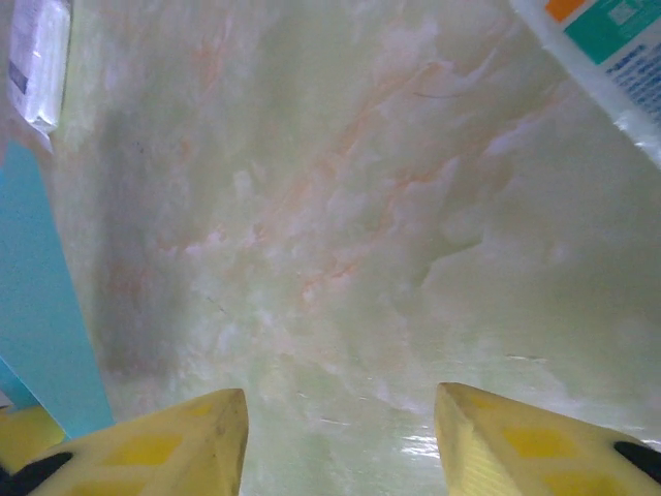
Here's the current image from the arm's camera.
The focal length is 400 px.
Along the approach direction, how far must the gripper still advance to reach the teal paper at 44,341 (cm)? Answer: 8.6
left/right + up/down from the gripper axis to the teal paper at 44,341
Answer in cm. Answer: 14.1 to the left, 4.9 down
